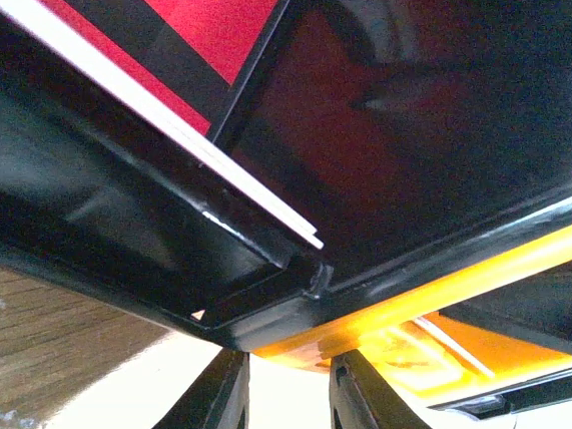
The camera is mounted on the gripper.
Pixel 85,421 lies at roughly 9 centimetres from the camera.
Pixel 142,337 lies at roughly 9 centimetres from the camera.
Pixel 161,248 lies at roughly 6 centimetres from the camera.
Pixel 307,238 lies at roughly 7 centimetres from the camera.
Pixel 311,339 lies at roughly 8 centimetres from the camera.
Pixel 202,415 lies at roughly 6 centimetres from the camera.
